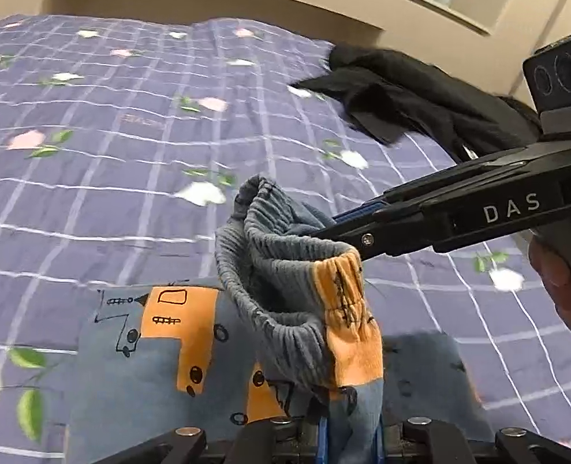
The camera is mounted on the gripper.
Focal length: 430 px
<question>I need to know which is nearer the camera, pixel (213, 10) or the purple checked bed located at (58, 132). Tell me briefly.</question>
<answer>The purple checked bed located at (58, 132) is closest.</answer>
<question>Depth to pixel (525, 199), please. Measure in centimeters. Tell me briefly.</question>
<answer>About 13.2 centimetres from the camera.</answer>
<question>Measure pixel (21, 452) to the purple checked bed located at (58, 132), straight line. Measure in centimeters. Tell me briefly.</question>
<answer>They're about 38.0 centimetres apart.</answer>
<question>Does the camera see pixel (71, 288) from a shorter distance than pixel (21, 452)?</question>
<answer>No</answer>
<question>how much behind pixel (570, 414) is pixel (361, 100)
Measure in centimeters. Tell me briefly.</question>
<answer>Looks like 42.5 centimetres.</answer>
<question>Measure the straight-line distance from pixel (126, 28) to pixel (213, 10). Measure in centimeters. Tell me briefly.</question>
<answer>Close to 74.5 centimetres.</answer>
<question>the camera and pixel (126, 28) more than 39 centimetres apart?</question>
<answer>Yes</answer>
